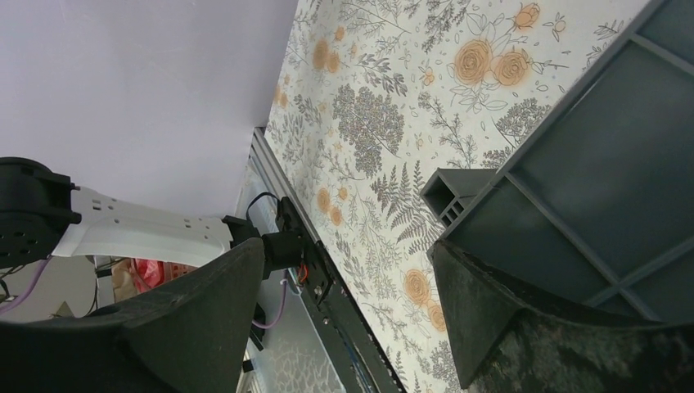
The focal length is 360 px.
**what depth is pixel column 562, row 126 at
Options: 0.052 metres | 0.012 metres | 0.108 metres | 0.025 metres**
0.108 metres

**What's the difference between how far pixel column 498, row 253 is and how far pixel column 595, row 123 is from the camera?
Options: 0.009 metres | 0.015 metres | 0.041 metres | 0.025 metres**
0.025 metres

**Pixel column 79, row 84 is how far from the camera?
Options: 0.809 metres | 0.560 metres**
0.560 metres

